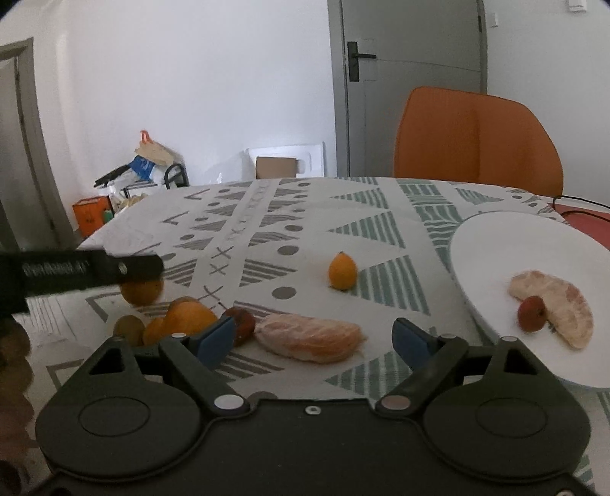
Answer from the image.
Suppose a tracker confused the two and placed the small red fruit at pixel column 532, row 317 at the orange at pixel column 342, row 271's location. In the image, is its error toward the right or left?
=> left
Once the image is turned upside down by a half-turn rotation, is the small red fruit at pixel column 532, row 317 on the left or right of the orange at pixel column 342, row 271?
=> left
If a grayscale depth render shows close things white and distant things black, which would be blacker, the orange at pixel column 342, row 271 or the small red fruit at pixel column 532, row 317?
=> the orange
